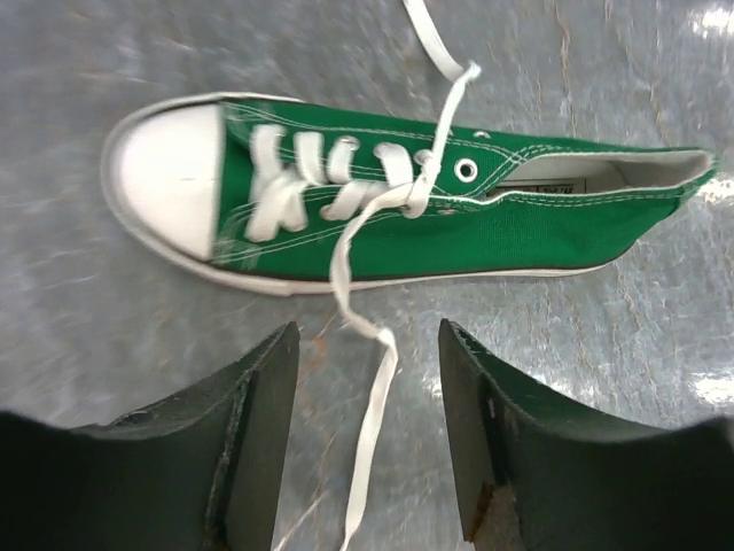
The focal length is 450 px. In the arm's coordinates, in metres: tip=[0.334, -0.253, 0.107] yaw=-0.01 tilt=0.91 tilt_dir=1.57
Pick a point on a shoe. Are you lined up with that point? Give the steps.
Shoe: at (254, 189)
Going straight down, the gripper lands at: (373, 317)
Gap right in the image ≈ -0.051 m
Gap up in the image ≈ 0.058 m
Image right, in the arm's axes = (cos(yaw), sin(yaw)) = (cos(-0.01), sin(-0.01)) = (1.000, -0.010)
Image up, in the arm's axes = (-sin(yaw), cos(yaw)) = (0.010, 1.000)
Move = gap right × image right + gap up × image up = -0.051 × (1.000, -0.010) + 0.058 × (0.010, 1.000) = (-0.050, 0.059) m
New position = tip + move = (0.334, -0.253) + (-0.050, 0.059) = (0.284, -0.194) m
Distance to move = √((-0.050)² + 0.059²) = 0.077 m
Lined up (within 0.02 m)? 0.077 ≥ 0.02, so no
